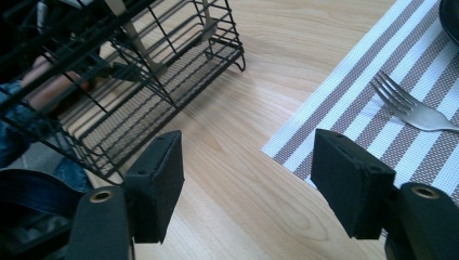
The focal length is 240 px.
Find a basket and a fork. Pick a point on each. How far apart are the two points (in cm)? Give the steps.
Basket: pixel (134, 69), depth ≈ 33.6 cm
Fork: pixel (411, 106), depth ≈ 19.3 cm
Gap across the image ≈ 29.4 cm
Depth gap = 33.6 - 19.3 = 14.3 cm
Straight-line distance = √(gap across the image² + depth gap²) = √(29.4² + 14.3²) = 32.7 cm
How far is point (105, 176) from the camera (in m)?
0.220
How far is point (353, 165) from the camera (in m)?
0.074
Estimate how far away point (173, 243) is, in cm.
19.4
